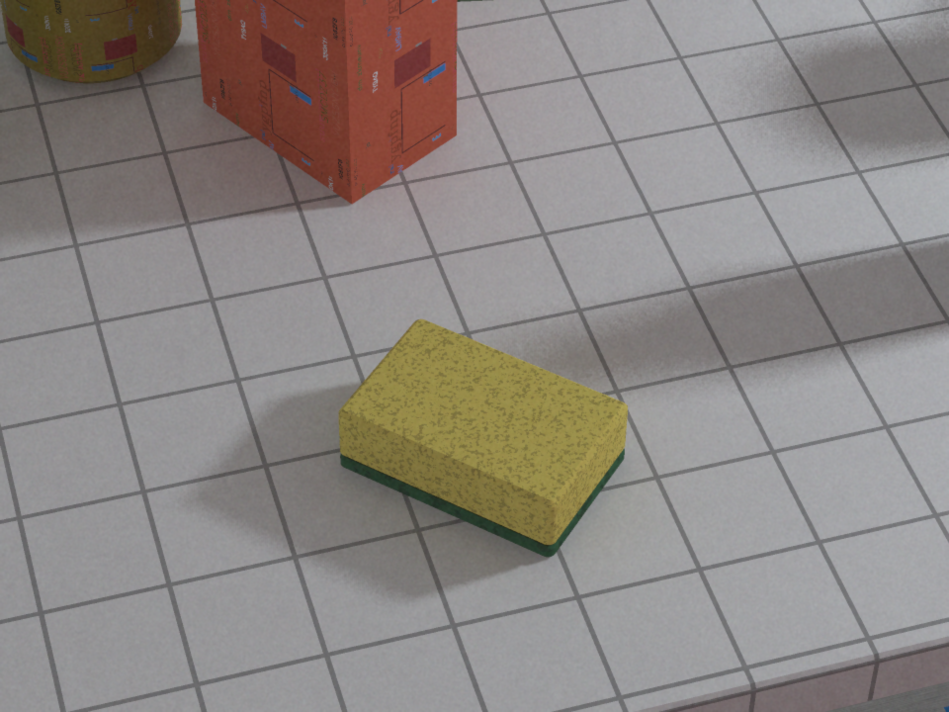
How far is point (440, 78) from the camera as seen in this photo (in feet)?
3.551

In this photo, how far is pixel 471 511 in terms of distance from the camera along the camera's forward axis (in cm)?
95.5

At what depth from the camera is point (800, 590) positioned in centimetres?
93.7

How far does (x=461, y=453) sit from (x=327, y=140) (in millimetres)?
188

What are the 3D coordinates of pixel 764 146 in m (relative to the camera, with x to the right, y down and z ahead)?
(0.126, -0.091, 1.112)

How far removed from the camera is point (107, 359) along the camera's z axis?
1.018 meters

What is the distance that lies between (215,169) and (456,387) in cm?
19.2

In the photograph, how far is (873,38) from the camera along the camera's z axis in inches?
45.89

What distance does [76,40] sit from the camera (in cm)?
111.3

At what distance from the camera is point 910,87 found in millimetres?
1141

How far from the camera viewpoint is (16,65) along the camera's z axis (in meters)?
1.147

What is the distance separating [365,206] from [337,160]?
0.024 meters

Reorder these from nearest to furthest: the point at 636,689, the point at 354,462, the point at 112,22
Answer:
the point at 636,689, the point at 354,462, the point at 112,22

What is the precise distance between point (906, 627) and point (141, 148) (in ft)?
1.310

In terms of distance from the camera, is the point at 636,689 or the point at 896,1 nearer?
the point at 636,689

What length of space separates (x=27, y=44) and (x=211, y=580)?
1.004 ft

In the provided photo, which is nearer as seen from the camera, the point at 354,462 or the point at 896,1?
the point at 354,462

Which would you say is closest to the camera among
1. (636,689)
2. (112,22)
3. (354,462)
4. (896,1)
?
(636,689)

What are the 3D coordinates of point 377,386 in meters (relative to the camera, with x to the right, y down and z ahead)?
(-0.037, 0.011, 0.966)

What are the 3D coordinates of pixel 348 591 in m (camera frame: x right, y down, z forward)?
(-0.046, 0.086, 0.935)

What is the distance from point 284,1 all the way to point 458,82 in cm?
12.7

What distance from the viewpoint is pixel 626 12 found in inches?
46.36
